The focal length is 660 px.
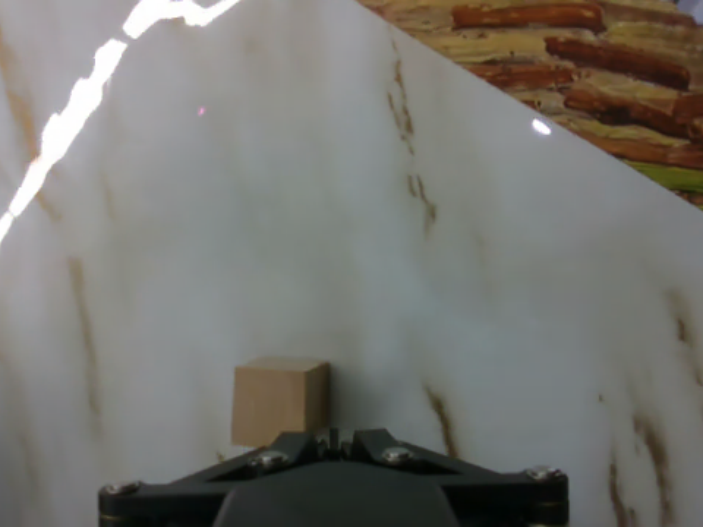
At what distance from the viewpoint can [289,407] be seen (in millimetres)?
242

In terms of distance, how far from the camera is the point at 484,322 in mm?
268

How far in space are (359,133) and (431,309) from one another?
0.266ft

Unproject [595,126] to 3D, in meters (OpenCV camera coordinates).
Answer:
(0.096, -0.054, 0.263)

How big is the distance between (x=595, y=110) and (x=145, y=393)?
22.8cm

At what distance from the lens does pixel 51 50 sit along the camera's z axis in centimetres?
32.1

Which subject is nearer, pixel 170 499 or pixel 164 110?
pixel 170 499

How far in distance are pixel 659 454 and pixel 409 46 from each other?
190mm

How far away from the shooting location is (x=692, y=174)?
9.95 inches

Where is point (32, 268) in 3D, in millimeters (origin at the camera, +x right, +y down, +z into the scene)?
(-153, 2, 318)

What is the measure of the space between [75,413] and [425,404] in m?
0.16

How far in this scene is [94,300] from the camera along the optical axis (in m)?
0.31

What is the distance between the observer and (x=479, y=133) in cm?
27.3

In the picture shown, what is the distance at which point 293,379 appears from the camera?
0.797ft

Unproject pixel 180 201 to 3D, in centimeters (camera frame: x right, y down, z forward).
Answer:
(-7.8, -2.9, 30.2)

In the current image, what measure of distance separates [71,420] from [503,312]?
20.4cm

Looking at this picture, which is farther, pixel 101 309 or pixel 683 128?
pixel 101 309

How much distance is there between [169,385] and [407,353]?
0.11 m

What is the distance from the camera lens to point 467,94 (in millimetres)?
274

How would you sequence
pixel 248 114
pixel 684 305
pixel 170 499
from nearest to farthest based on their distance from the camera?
pixel 170 499
pixel 684 305
pixel 248 114

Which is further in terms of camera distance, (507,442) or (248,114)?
(248,114)

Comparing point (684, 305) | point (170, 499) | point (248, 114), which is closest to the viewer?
point (170, 499)

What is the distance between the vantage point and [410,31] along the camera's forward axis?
0.923ft
